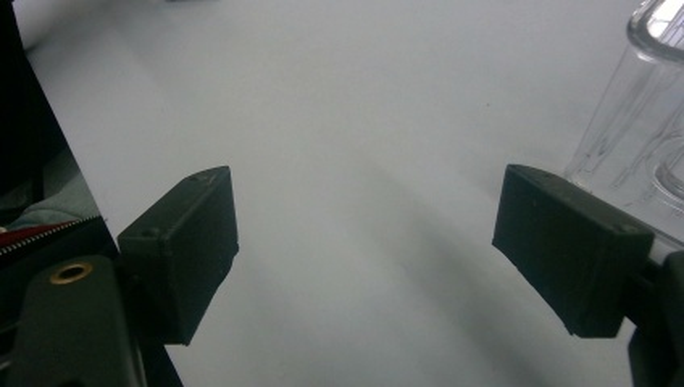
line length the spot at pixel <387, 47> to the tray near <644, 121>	5 in
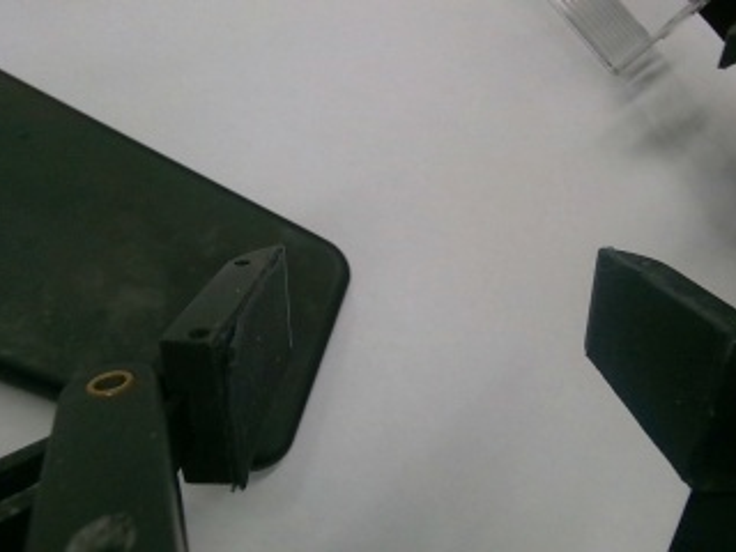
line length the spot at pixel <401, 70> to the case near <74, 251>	7 in
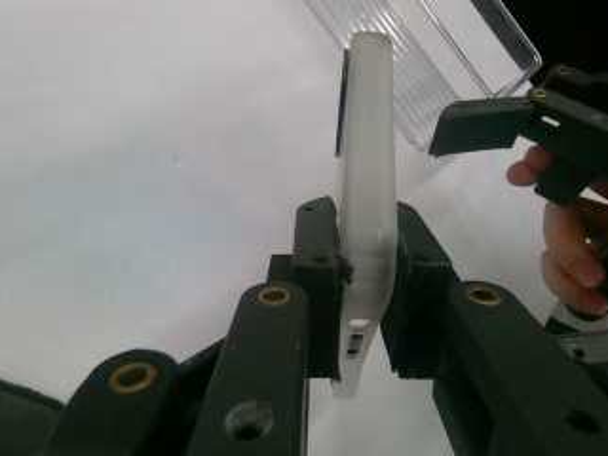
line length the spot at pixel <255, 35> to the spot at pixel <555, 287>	10 in
